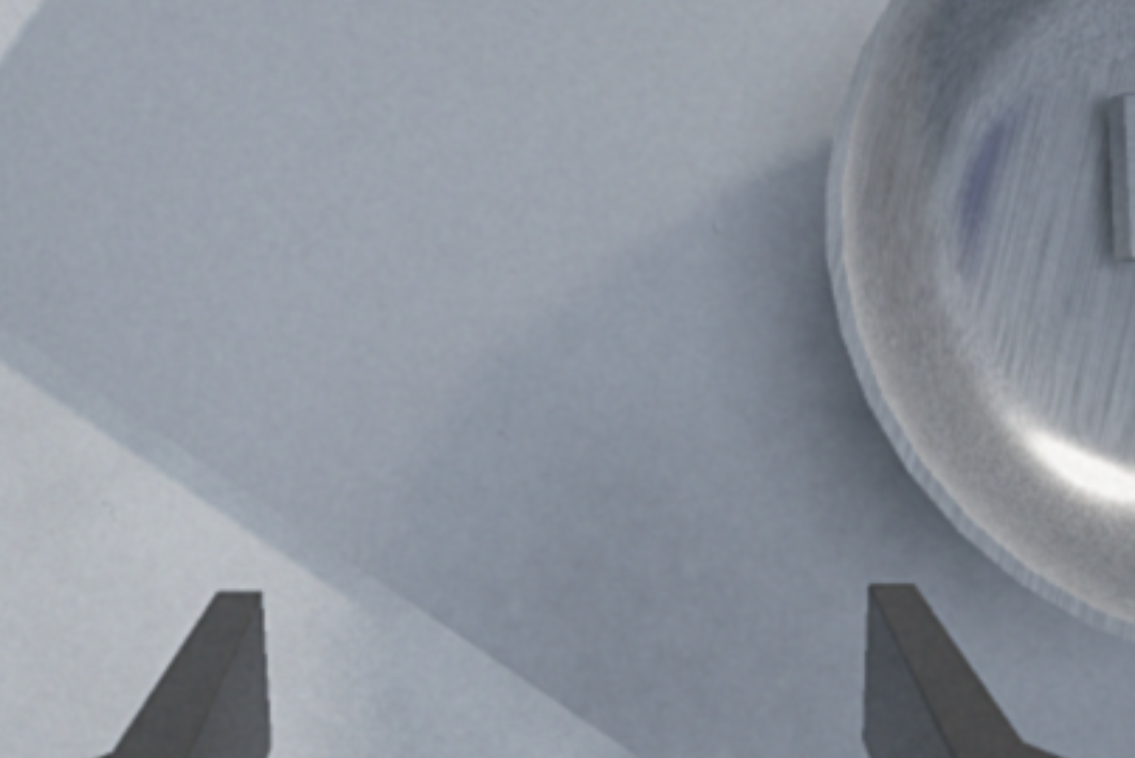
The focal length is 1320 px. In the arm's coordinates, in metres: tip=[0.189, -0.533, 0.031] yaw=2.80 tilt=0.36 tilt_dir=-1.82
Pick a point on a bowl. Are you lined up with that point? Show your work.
Bowl: pixel (1012, 243)
Where the gripper would land: (584, 570)
Gap right in the image ≈ 0.093 m
Gap up in the image ≈ 0.067 m
Image right, in the arm's axes = (cos(yaw), sin(yaw)) = (cos(2.80), sin(2.80)) = (-0.942, 0.335)
Image up, in the arm's axes = (-sin(yaw), cos(yaw)) = (-0.335, -0.942)
Move = gap right · image right + gap up · image up = 0.093 · (-0.942, 0.335) + 0.067 · (-0.335, -0.942) = (-0.110, -0.032) m
New position = tip + move = (0.189, -0.533) + (-0.110, -0.032) = (0.079, -0.565) m
Length of the move = √((-0.110)² + (-0.032)²) = 0.115 m
Lined up (within 0.02 m)? 0.115 ≥ 0.02, so no
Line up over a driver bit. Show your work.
Driver bit: pixel (1130, 178)
Where the gripper would land: (584, 570)
Gap right in the image ≈ 0.115 m
Gap up in the image ≈ 0.078 m
Image right, in the arm's axes = (cos(yaw), sin(yaw)) = (cos(2.80), sin(2.80)) = (-0.942, 0.335)
Image up, in the arm's axes = (-sin(yaw), cos(yaw)) = (-0.335, -0.942)
Move = gap right · image right + gap up · image up = 0.115 · (-0.942, 0.335) + 0.078 · (-0.335, -0.942) = (-0.134, -0.035) m
New position = tip + move = (0.189, -0.533) + (-0.134, -0.035) = (0.055, -0.568) m
Length of the move = √((-0.134)² + (-0.035)²) = 0.138 m
Lined up to begin with (within 0.02 m)? 0.138 ≥ 0.02, so no
